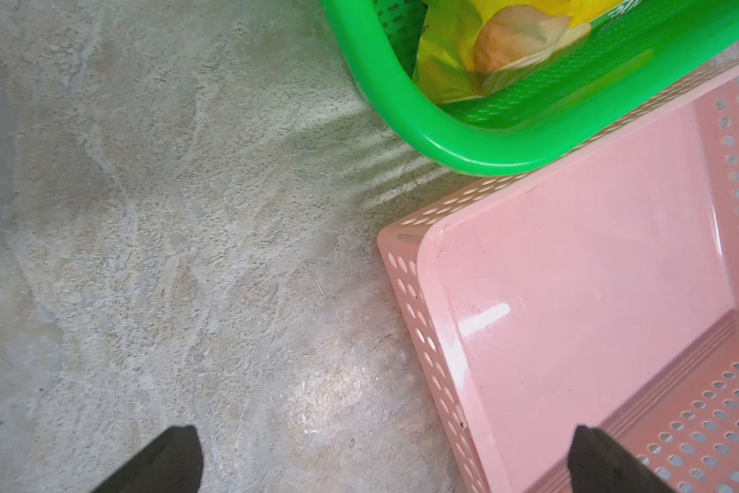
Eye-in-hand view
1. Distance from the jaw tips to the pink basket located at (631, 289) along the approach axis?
Moving straight along its axis, the tool tip reaches the level of the pink basket located at (631, 289) after 195 millimetres.
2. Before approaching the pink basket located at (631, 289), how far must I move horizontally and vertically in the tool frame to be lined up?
To center the pink basket located at (631, 289) on the tool axis, the gripper moves 193 millimetres right and 109 millimetres down.
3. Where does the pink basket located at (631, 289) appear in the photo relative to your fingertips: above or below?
The pink basket located at (631, 289) appears above the fingertips in the photo.
